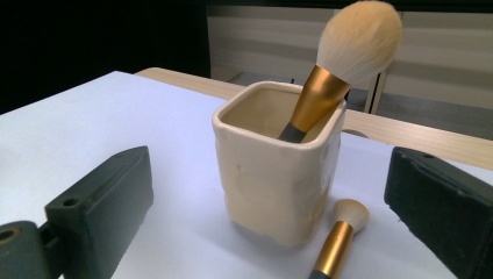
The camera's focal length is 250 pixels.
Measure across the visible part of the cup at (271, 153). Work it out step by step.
Real size ≈ 12.7 cm
Opposite edges: (256, 232), (286, 84)
Size in pixels = √((286 − 256)² + (232 − 84)²) = 151 px
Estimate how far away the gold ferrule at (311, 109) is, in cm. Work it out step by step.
Real size ≈ 4.5 cm
Opposite edges: (299, 129), (333, 75)
Size in pixels = √((333 − 299)² + (129 − 75)²) = 64 px
Distance = focal length × real size ÷ size in pixels = 250 × 4.5 ÷ 64 = 17.6 cm
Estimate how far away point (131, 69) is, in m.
1.458
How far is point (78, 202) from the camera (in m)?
0.057
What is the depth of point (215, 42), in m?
1.676
